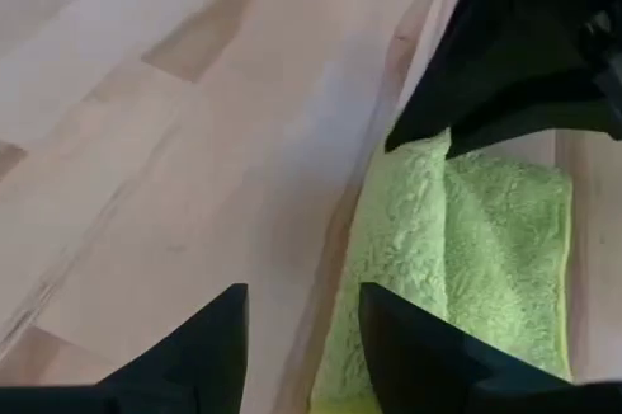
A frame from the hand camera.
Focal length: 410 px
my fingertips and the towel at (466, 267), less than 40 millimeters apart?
no
